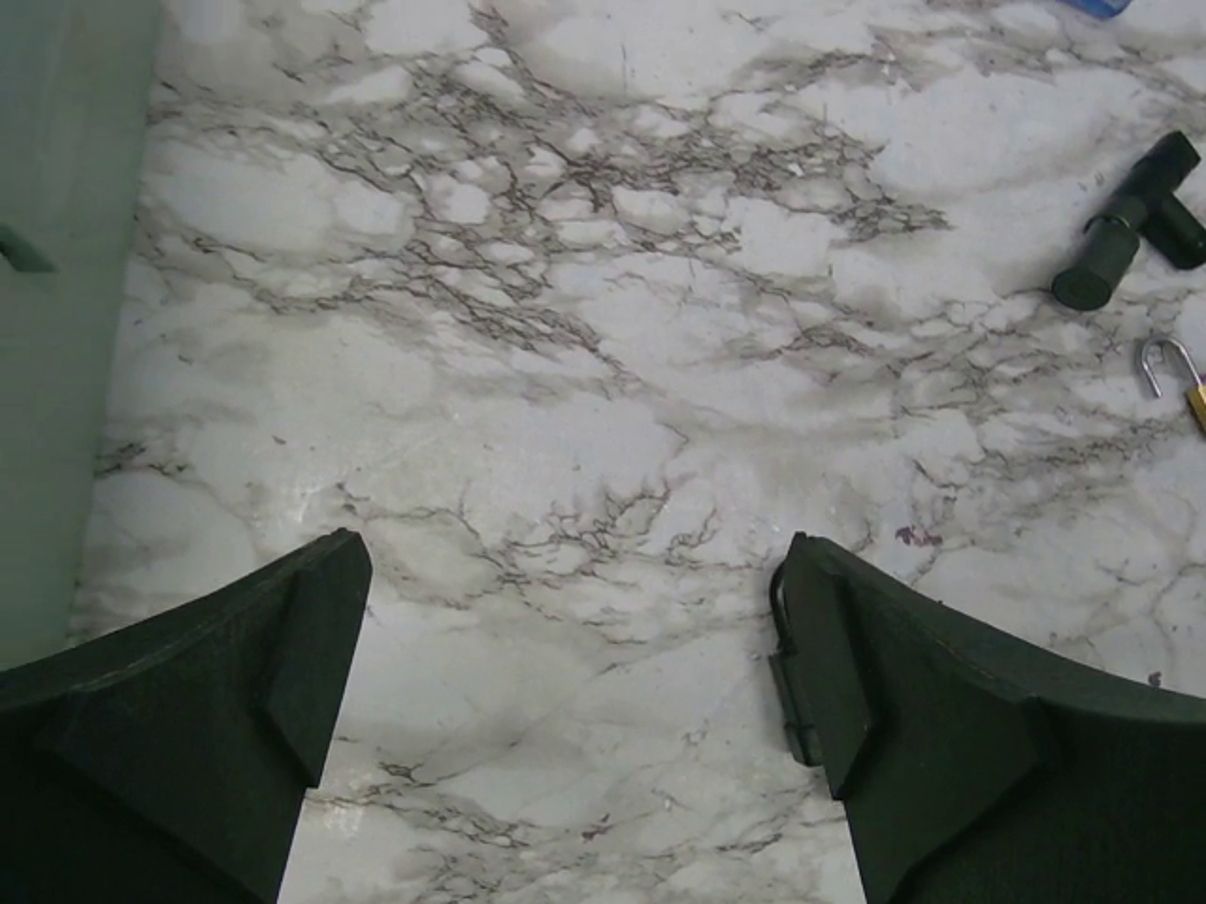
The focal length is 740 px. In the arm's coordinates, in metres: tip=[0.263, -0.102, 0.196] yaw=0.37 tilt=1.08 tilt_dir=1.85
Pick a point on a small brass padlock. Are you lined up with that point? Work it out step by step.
Small brass padlock: pixel (1154, 343)
Spot straight below the gripper: (524, 583)
Error right in the image ≈ 0.339 m
Error up in the image ≈ 0.131 m
Image right, in the arm's axes = (cos(yaw), sin(yaw)) = (cos(0.37), sin(0.37)) = (0.932, 0.362)
Image up, in the arm's axes = (-sin(yaw), cos(yaw)) = (-0.362, 0.932)
Move = error right × image right + error up × image up = 0.339 × (0.932, 0.362) + 0.131 × (-0.362, 0.932) = (0.269, 0.245) m
New position = tip + move = (0.263, -0.102) + (0.269, 0.245) = (0.532, 0.143) m
Length of the move = √(0.269² + 0.245²) = 0.364 m
Lined up (within 0.02 m)? 0.364 ≥ 0.02, so no
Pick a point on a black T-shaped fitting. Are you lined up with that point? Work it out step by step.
Black T-shaped fitting: pixel (1144, 208)
Spot straight below the gripper: (524, 583)
Error right in the image ≈ 0.321 m
Error up in the image ≈ 0.197 m
Image right, in the arm's axes = (cos(yaw), sin(yaw)) = (cos(0.37), sin(0.37)) = (0.932, 0.362)
Image up, in the arm's axes = (-sin(yaw), cos(yaw)) = (-0.362, 0.932)
Move = error right × image right + error up × image up = 0.321 × (0.932, 0.362) + 0.197 × (-0.362, 0.932) = (0.228, 0.300) m
New position = tip + move = (0.263, -0.102) + (0.228, 0.300) = (0.491, 0.198) m
Length of the move = √(0.228² + 0.300²) = 0.377 m
Lined up (within 0.02 m)? 0.377 ≥ 0.02, so no
